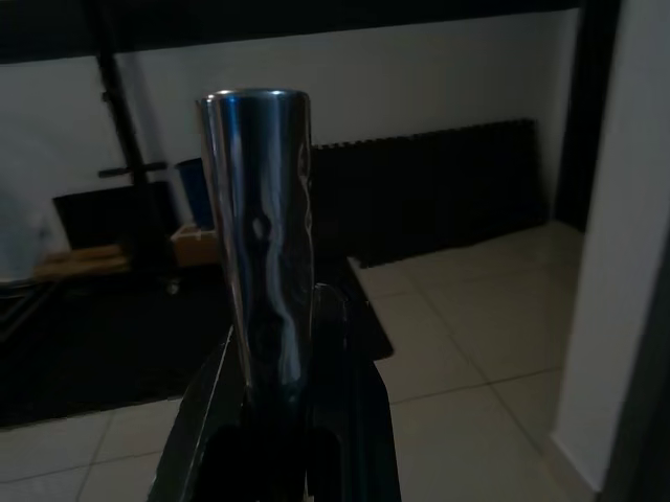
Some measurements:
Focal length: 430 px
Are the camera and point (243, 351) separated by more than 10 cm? No.
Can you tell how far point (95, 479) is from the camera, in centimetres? Around 102.4 cm.
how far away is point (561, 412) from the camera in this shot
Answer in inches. Around 34.7 in.
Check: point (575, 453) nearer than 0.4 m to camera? No.
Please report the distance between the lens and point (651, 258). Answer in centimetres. Around 61.1 cm.
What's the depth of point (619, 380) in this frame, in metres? Around 0.715 m.
